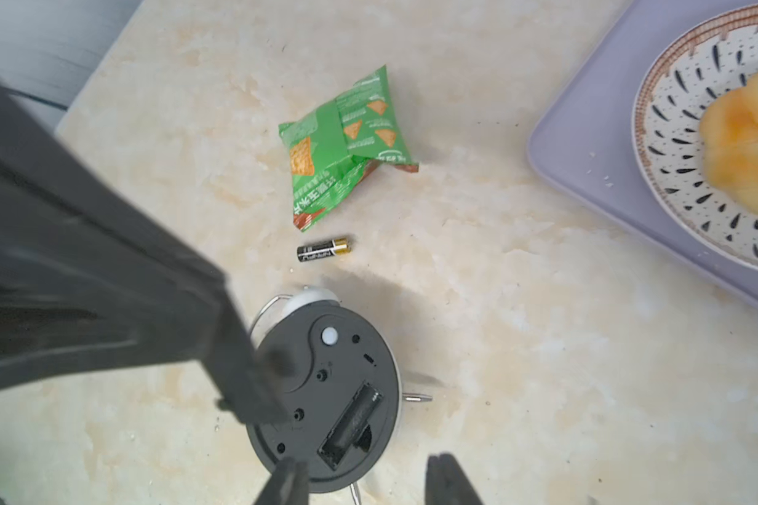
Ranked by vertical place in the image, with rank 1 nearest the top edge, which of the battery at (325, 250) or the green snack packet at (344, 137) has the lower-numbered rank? the green snack packet
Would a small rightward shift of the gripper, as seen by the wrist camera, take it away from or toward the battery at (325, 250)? away from
